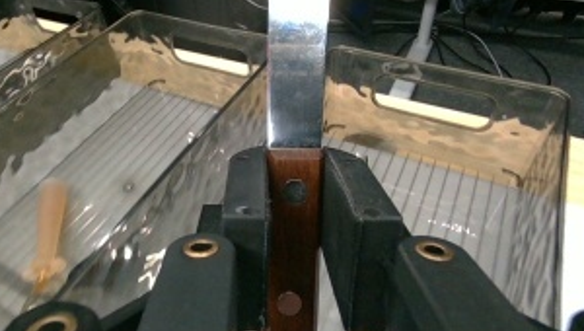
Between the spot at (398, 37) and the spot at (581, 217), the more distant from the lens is the spot at (398, 37).
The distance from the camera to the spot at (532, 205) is 0.268 m.
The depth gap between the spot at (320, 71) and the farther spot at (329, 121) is 0.269 m.
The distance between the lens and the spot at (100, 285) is 0.206 m.
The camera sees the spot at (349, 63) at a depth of 0.320 m.
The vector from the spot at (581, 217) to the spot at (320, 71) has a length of 0.283 m.
